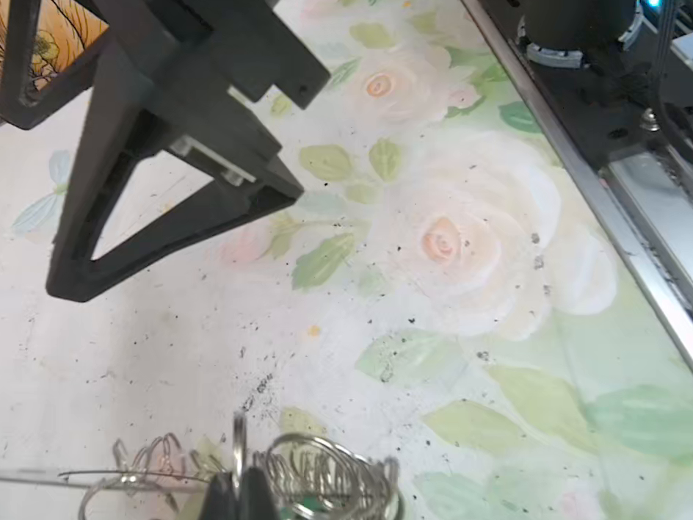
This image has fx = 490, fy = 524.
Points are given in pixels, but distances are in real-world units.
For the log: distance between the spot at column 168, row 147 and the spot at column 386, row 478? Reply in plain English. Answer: About 22 centimeters apart.
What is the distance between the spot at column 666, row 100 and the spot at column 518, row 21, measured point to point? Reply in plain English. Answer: Around 12 centimeters, point to point.
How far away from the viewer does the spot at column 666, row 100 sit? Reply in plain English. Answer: Estimated at 34 centimeters.
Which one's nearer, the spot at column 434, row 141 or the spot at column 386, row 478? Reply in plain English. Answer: The spot at column 386, row 478 is nearer.
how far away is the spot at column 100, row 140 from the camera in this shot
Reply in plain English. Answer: Looks like 11 centimeters.
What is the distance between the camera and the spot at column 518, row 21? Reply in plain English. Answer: It's 40 centimeters away.
